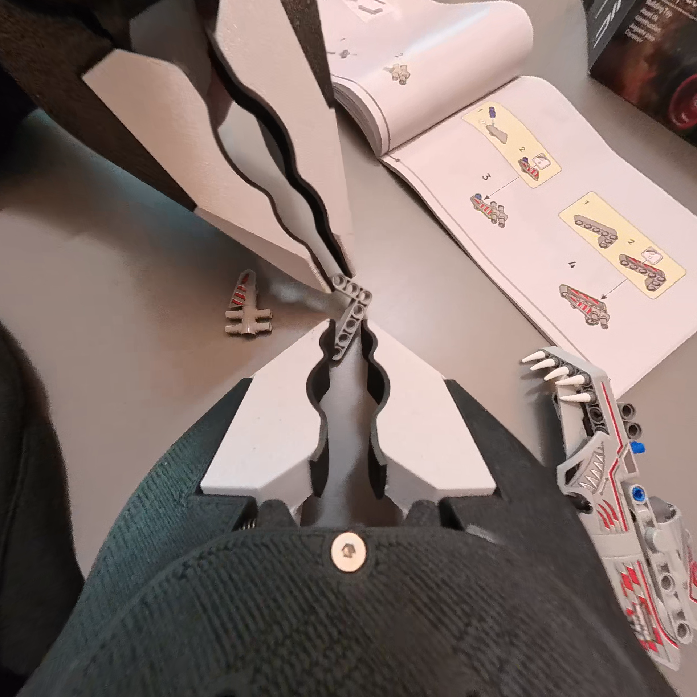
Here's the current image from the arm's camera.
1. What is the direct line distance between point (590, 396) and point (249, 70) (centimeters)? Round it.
Roughly 18 centimetres.
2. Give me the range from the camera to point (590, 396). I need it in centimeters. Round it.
Roughly 13 centimetres.
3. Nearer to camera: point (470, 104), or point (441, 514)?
Point (441, 514).
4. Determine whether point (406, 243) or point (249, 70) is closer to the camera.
Point (249, 70).
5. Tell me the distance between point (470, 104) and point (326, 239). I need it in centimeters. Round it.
Roughly 17 centimetres.
